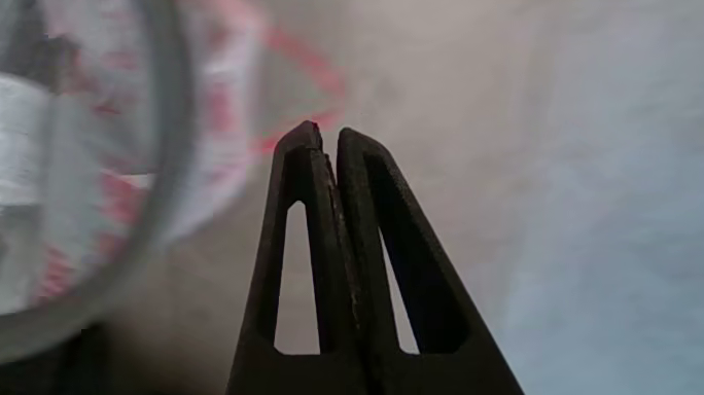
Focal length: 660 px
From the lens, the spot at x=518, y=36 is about 52.2 cm away.
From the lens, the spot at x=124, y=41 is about 26.5 cm away.
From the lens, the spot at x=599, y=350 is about 65.5 cm away.
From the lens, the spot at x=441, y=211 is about 59.0 cm away.
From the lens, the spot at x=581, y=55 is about 53.0 cm away.
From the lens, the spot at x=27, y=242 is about 32.0 cm away.
